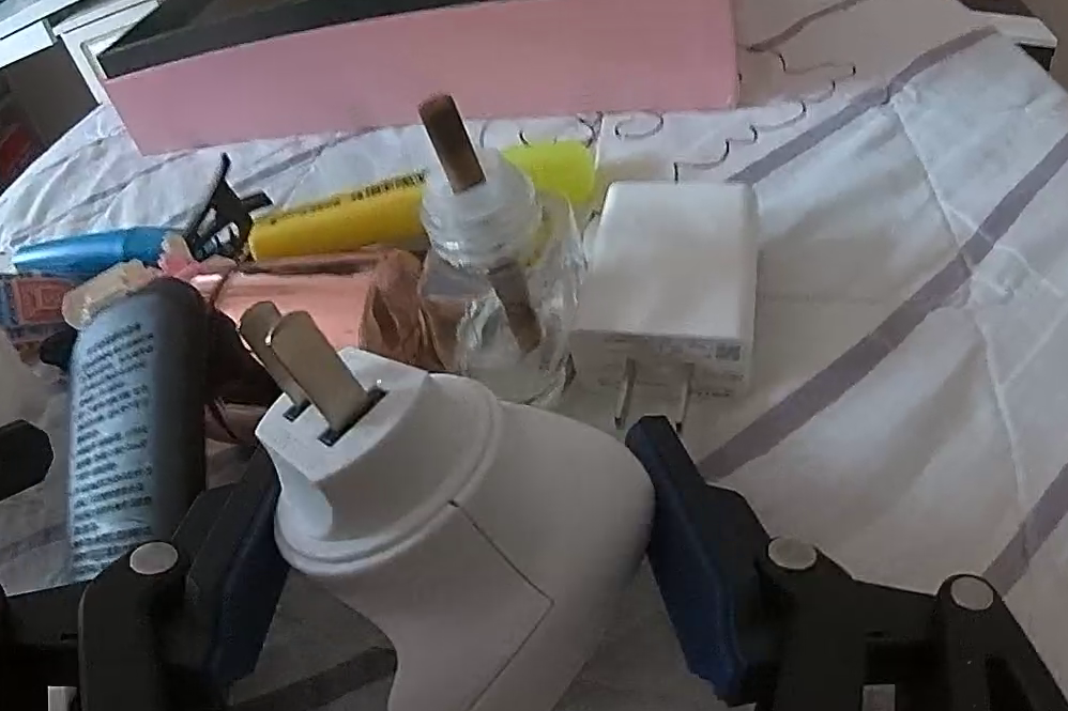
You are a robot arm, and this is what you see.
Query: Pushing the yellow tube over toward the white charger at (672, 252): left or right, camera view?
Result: right
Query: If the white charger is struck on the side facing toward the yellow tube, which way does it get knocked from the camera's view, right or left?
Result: right
